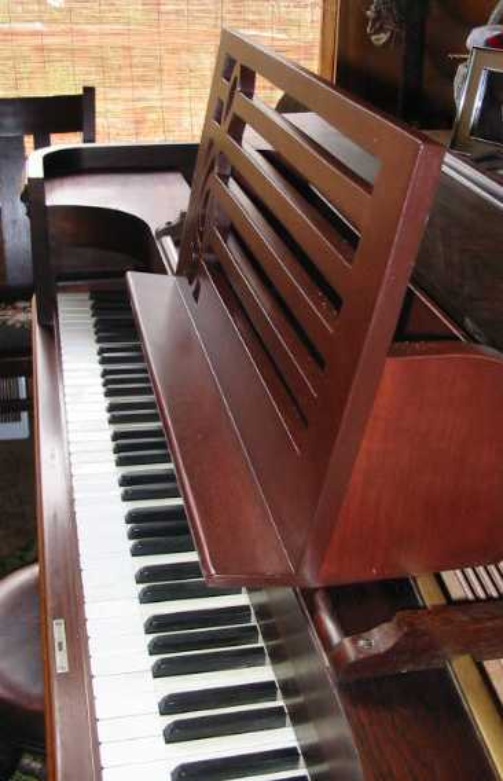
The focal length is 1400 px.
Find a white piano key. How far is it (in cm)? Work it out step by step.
Location: (193, 748)
Edges: (101, 756), (294, 739)
Apparent size = √((294 − 101)² + (756 − 739)²) = 194 px
Physical size ≈ 14.3 cm
Distance from the camera = focal length × physical size / apparent size = 1400 × 14.3 / 194 = 103.2 cm
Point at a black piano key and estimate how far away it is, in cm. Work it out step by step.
Location: (217, 697)
Edges: (160, 704), (276, 690)
Apparent size = √((276 − 160)² + (704 − 690)²) = 117 px
Physical size ≈ 8.9 cm
Distance from the camera = focal length × physical size / apparent size = 1400 × 8.9 / 117 = 106.5 cm
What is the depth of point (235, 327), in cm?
124.2
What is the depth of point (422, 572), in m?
1.006
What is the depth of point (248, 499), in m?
1.083
